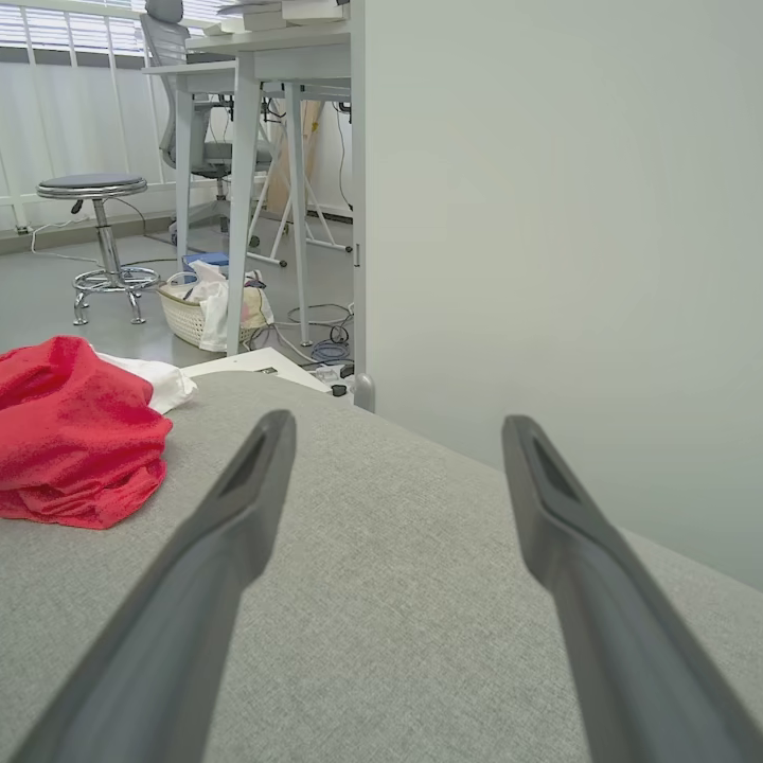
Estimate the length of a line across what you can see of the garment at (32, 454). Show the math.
Actual span ≈ 13.1 cm
Edge pixels: (30, 519), (36, 346)
Apparent span = √((36 - 30)² + (519 - 346)²) = 173 px
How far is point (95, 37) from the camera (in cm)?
255.4
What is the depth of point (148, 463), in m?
0.41
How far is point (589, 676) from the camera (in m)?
0.07
